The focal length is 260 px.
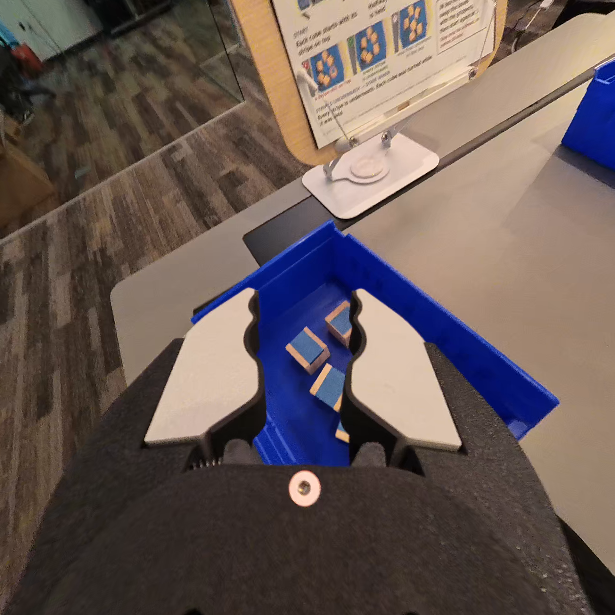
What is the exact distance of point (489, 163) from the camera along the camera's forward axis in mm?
451

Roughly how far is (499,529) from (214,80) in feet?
12.154

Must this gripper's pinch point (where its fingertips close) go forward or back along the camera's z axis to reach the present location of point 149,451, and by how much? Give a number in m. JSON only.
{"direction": "back", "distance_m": 0.086}

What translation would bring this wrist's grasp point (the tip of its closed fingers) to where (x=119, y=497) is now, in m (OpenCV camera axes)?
(-0.036, 0.045, -0.094)

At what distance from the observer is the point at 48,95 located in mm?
3715

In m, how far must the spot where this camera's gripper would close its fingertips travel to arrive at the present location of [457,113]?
0.629

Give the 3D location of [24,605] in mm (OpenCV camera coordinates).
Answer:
(-43, 45, 39)

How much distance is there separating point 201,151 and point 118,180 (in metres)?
0.758

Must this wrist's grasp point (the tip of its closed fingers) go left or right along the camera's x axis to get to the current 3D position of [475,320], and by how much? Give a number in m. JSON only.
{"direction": "right", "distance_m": 0.219}

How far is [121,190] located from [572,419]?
9.030ft

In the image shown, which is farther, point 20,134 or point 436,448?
point 20,134

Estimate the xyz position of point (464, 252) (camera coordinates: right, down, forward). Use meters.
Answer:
(0.234, -0.082, 0.384)

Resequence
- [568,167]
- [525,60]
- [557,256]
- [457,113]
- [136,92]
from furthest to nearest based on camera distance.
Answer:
[136,92], [525,60], [457,113], [568,167], [557,256]

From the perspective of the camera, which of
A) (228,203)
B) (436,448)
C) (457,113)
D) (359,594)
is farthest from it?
(228,203)

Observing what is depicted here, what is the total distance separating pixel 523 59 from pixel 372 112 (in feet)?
1.774

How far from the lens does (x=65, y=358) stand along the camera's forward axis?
4.581ft

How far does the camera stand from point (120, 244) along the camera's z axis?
175.8cm

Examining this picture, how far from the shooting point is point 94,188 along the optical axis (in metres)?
2.196

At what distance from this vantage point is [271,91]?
0.287 metres

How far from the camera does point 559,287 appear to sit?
0.333 metres

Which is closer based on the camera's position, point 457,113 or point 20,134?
point 457,113

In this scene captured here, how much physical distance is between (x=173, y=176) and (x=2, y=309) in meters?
1.455

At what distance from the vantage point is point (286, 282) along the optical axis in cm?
35.3

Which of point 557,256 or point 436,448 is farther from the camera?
point 557,256

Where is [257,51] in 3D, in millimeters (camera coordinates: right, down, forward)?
(-52, -264, 266)

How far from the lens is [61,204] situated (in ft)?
7.227

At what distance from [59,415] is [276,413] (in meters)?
1.516
